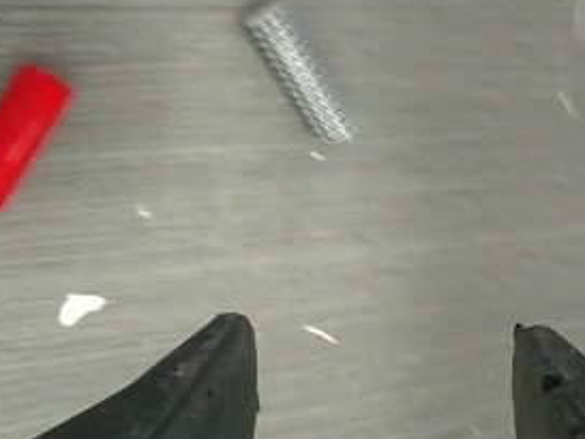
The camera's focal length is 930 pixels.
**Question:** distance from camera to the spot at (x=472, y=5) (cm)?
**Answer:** The camera is 23.7 cm from the spot at (x=472, y=5).

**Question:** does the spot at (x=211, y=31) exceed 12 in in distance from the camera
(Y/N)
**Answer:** N.

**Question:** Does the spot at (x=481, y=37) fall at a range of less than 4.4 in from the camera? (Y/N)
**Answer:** N.

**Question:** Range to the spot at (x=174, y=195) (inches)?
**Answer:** Roughly 8.9 in from the viewpoint.

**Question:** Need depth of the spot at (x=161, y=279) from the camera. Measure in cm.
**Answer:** It's 23.1 cm away.

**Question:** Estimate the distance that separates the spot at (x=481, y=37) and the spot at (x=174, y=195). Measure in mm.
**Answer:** About 90 mm.

